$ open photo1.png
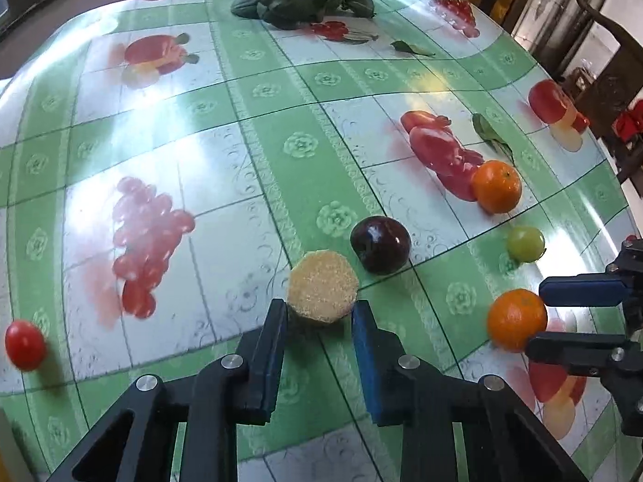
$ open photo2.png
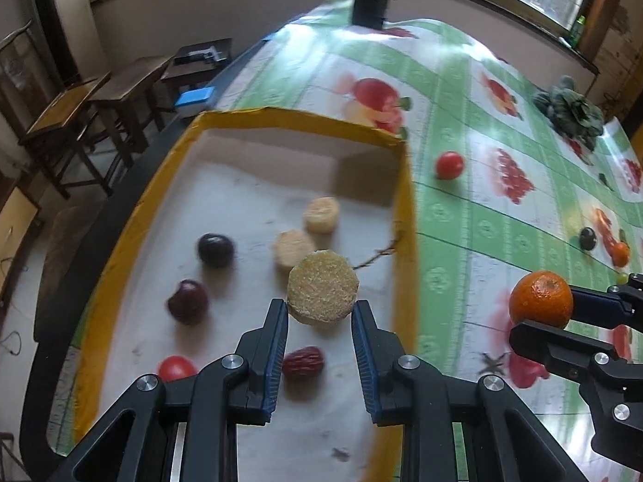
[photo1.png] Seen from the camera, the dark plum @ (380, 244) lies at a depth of 13 cm.
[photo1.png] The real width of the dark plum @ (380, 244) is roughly 3 cm.
